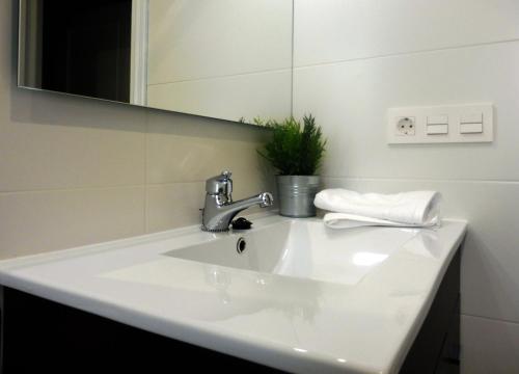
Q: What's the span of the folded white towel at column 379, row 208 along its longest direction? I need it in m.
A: It measures roughly 0.231 metres.
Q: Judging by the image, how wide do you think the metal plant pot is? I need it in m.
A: I'd put it at 0.089 metres.
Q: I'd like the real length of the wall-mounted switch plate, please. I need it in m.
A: It comes to about 0.210 metres.
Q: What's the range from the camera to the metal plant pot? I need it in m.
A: Looks like 1.162 metres.
